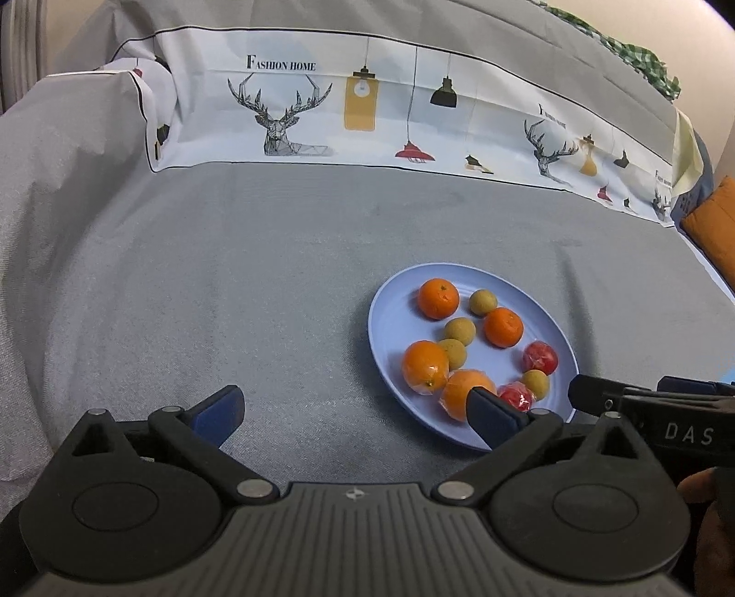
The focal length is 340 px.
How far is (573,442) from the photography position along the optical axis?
75 millimetres

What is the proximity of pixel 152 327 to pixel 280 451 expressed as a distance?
0.484ft

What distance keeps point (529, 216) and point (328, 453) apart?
51.2 centimetres

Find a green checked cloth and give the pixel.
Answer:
(643, 55)

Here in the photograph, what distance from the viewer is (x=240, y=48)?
44.8 cm

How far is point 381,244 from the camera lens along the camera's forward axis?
38.7cm

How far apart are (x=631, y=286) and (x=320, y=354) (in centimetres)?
53.0

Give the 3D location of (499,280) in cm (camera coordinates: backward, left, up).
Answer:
(-33.4, -14.5, 2.7)

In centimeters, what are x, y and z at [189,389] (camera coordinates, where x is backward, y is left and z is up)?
(-21.7, 12.0, -5.8)

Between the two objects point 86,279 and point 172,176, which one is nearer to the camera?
point 86,279

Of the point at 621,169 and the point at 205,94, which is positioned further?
the point at 621,169

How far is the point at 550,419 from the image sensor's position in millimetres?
84

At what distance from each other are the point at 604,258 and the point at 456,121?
15.60 inches

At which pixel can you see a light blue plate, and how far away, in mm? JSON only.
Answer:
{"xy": [395, 322], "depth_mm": 295}

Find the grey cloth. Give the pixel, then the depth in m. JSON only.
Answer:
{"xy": [230, 276], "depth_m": 0.304}

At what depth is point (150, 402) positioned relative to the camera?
201 millimetres

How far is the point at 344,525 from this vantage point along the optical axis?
0.051 m

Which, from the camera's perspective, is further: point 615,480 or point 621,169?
point 621,169

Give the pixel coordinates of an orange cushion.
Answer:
(717, 230)

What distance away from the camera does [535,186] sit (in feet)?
2.091

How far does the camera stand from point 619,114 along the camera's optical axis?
63.7cm
